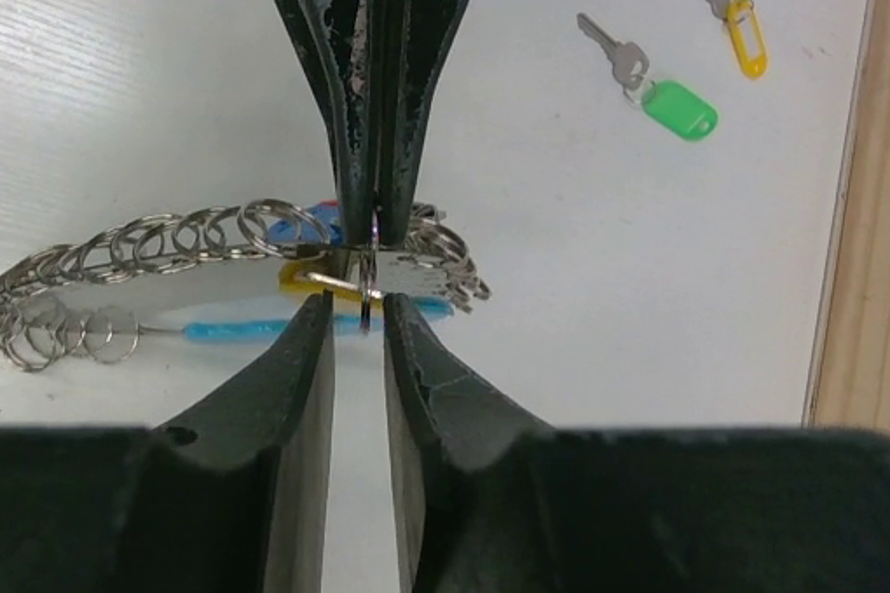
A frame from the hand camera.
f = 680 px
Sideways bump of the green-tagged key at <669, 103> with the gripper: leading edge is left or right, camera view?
right
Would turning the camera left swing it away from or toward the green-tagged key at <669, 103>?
away from
